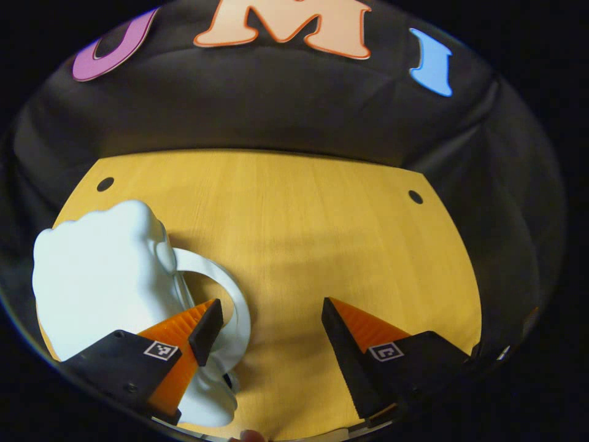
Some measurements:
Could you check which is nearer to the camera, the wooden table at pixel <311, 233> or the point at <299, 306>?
Should be the point at <299, 306>.
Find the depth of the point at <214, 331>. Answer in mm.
Somewhere near 116 mm.
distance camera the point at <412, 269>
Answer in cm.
33.8 cm, roughly.
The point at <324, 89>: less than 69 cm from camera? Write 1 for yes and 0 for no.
1
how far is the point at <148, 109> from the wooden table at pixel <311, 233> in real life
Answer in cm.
Roughly 49.1 cm.
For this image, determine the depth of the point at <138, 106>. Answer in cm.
The point at <138, 106> sits about 27.0 cm away.
